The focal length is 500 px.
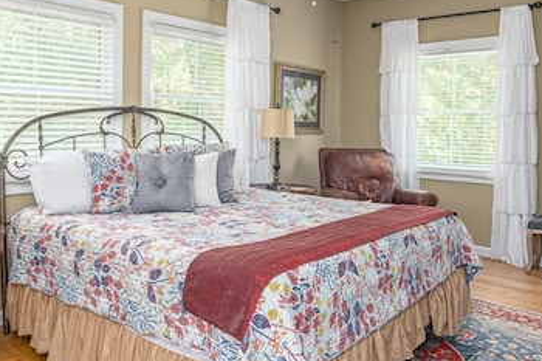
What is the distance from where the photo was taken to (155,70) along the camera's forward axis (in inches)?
161

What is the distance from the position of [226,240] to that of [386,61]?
13.5ft

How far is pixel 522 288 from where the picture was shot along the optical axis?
4400mm

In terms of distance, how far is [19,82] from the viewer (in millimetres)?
3278

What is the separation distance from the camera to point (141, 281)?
88.4 inches

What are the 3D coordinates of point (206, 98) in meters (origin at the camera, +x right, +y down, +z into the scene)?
(-0.60, -0.76, 4.56)

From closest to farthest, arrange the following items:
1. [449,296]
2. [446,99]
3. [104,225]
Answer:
[104,225], [449,296], [446,99]

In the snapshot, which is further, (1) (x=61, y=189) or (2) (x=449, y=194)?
(2) (x=449, y=194)

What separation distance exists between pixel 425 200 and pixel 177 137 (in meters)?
2.38

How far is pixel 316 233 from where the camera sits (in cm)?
256

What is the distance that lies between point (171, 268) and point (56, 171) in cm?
131

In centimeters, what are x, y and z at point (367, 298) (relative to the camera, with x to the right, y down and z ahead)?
(44, 53, 240)

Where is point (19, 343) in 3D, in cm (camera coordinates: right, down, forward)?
(-153, 98, 307)

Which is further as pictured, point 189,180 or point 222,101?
point 222,101

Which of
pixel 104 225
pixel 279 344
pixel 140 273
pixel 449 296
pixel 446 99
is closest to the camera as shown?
pixel 279 344

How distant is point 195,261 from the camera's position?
2.09 metres

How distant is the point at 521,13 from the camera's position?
193 inches

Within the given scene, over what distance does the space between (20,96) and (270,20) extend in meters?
2.77

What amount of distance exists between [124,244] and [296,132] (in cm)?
359

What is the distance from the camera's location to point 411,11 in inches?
224

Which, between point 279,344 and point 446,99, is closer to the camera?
point 279,344

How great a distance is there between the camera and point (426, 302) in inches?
119

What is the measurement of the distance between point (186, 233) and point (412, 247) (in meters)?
1.21
